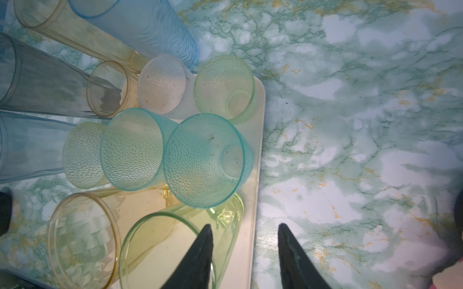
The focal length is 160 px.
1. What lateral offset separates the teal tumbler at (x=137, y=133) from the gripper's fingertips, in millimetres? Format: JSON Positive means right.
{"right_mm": -107}
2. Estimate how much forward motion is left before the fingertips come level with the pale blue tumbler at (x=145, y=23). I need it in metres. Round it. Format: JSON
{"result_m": 0.15}
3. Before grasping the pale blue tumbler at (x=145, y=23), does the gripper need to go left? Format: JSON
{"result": true}
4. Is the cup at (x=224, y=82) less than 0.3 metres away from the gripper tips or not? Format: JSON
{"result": true}
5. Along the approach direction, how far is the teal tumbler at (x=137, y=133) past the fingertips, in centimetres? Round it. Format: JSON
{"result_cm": 9}
